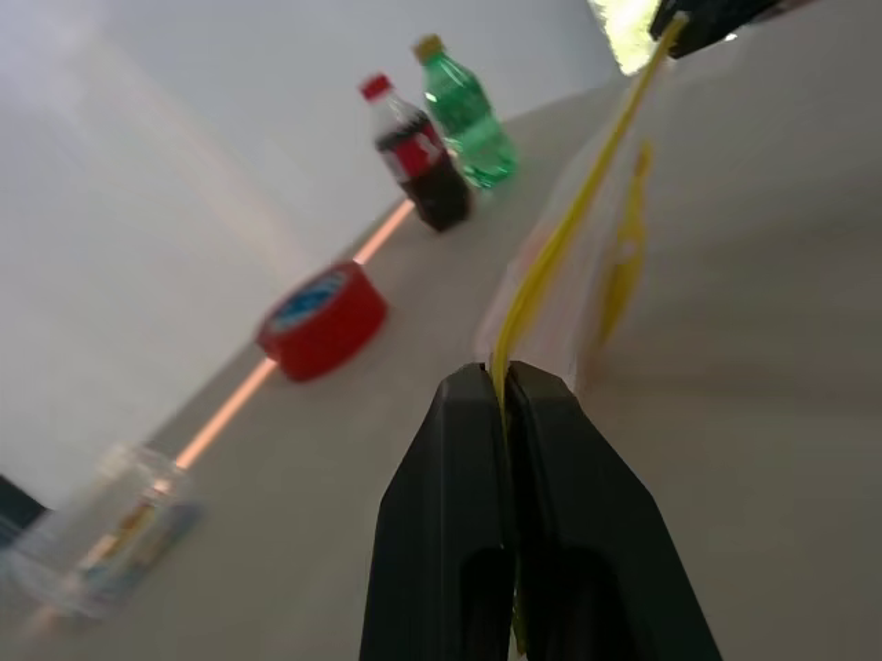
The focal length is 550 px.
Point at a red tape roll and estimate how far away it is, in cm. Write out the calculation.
Pixel: (328, 317)
Opposite edges: (272, 358), (374, 288)
Span in the image = sqrt((374 - 272)^2 + (358 - 288)^2) = 124 px
Actual span ≈ 10.3 cm
Depth = focal length * actual span / span in the image = 550 * 10.3 / 124 = 45.7 cm
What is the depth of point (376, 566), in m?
0.061
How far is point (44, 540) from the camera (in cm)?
37.8
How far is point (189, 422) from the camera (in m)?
0.546
